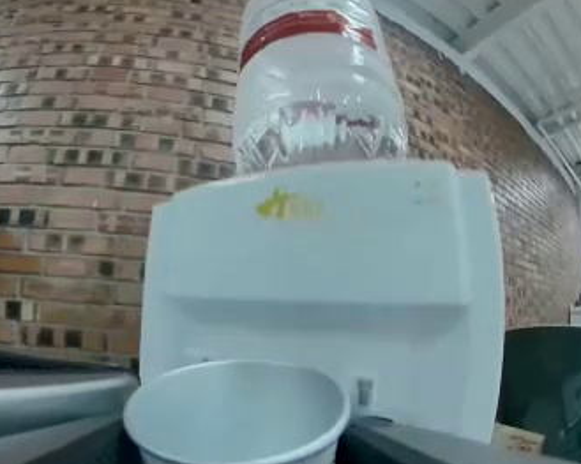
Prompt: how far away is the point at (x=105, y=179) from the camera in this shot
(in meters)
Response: roughly 0.582 m

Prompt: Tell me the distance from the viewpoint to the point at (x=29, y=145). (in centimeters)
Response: roughly 50.6 cm

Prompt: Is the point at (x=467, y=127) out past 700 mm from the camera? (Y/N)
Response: Y

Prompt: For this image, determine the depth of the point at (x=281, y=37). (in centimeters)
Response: roughly 31.1 cm

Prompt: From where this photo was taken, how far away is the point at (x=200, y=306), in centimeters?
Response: roughly 20.8 cm

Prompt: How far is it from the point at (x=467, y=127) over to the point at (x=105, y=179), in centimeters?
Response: roughly 181.6 cm

